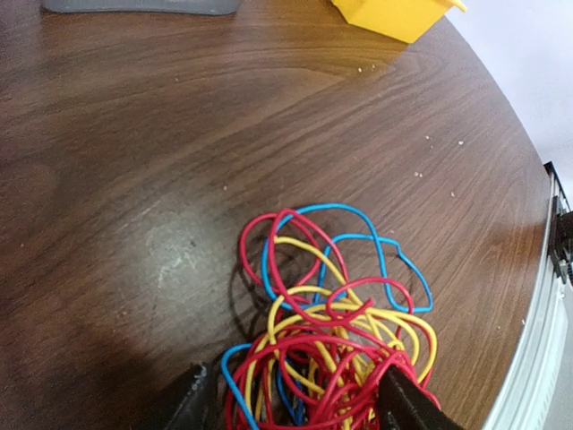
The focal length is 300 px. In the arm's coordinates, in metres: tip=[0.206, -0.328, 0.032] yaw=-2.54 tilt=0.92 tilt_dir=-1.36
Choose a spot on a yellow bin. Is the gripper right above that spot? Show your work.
Yellow bin: at (403, 20)
Spot straight below the gripper: (297, 380)
Gap right in the image ~ 0.105 m
Gap up in the image ~ 0.285 m
Image right, in the arm's axes = (cos(yaw), sin(yaw)) = (cos(-2.54), sin(-2.54)) = (-0.824, -0.566)
Image up, in the arm's axes = (-sin(yaw), cos(yaw)) = (0.566, -0.824)
Move = gap right * image right + gap up * image up = 0.105 * (-0.824, -0.566) + 0.285 * (0.566, -0.824) = (0.075, -0.294) m
New position = tip + move = (0.206, -0.328) + (0.075, -0.294) = (0.281, -0.622) m
Length of the move = sqrt(0.075**2 + (-0.294)**2) = 0.303 m
Lined up (within 0.02 m)? 0.303 >= 0.02, so no
